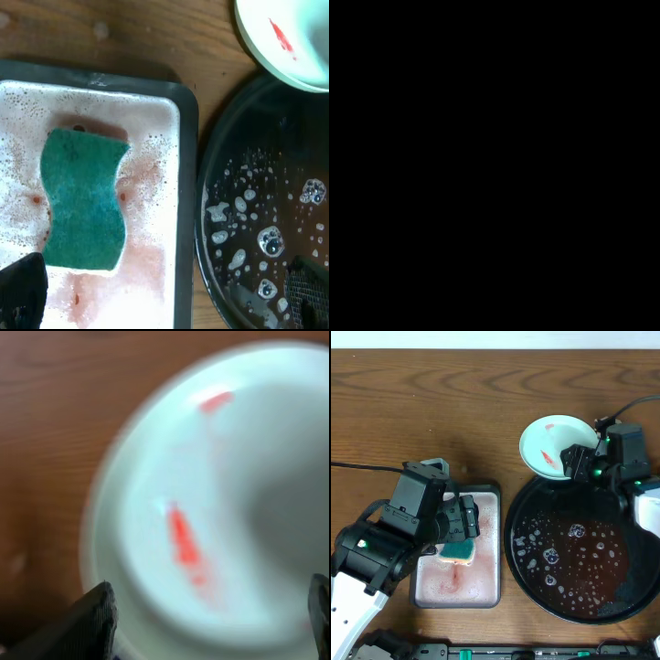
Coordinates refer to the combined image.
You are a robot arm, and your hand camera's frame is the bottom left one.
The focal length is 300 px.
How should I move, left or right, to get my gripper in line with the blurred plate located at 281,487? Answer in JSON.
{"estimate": "right"}
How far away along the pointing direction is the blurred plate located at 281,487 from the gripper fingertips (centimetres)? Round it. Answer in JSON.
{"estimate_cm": 8}
